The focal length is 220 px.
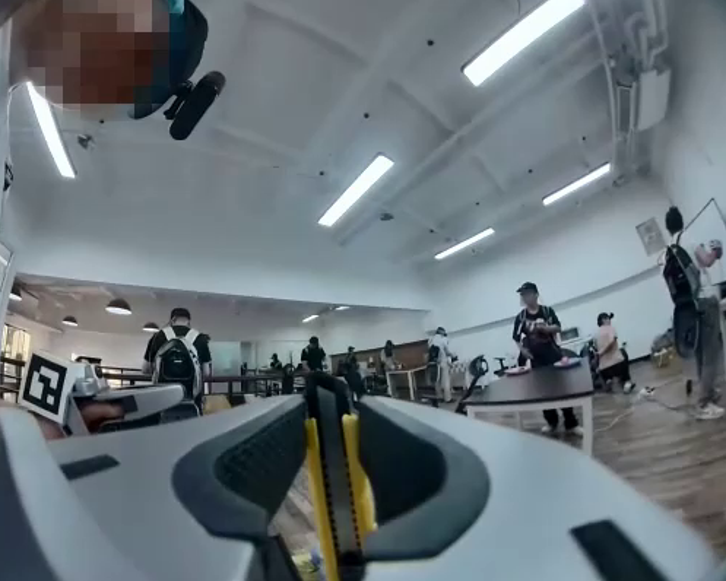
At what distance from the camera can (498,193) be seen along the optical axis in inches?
136.00

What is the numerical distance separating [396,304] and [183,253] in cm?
409.8

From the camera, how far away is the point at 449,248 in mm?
3969

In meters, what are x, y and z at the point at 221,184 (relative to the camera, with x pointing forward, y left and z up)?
(2.610, 2.020, 1.560)

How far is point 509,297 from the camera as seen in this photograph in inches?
169.15

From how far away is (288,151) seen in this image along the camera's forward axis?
7.879 feet

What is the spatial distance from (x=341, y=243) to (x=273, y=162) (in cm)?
205.9

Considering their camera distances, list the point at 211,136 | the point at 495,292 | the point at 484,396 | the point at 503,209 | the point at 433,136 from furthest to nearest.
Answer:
the point at 495,292 > the point at 503,209 > the point at 433,136 > the point at 211,136 > the point at 484,396

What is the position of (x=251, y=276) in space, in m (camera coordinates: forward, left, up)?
(3.034, 1.658, 0.209)

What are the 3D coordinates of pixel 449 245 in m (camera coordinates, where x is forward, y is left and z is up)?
(4.354, -1.756, 0.892)

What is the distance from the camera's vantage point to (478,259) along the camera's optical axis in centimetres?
478.8

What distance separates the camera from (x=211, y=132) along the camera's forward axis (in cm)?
183.8

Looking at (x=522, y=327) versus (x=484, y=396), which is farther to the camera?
(x=522, y=327)

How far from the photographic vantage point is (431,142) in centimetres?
258.5

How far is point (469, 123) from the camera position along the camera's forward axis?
2116 mm

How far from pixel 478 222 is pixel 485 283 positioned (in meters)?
1.464

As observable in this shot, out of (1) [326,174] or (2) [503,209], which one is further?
(2) [503,209]

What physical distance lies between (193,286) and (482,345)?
5.615 meters

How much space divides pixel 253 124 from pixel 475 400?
332.3cm

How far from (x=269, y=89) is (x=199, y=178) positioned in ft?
5.391

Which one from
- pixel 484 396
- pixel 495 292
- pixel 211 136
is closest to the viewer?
pixel 484 396

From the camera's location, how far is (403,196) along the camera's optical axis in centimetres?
316.2

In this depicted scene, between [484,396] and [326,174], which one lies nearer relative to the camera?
[484,396]
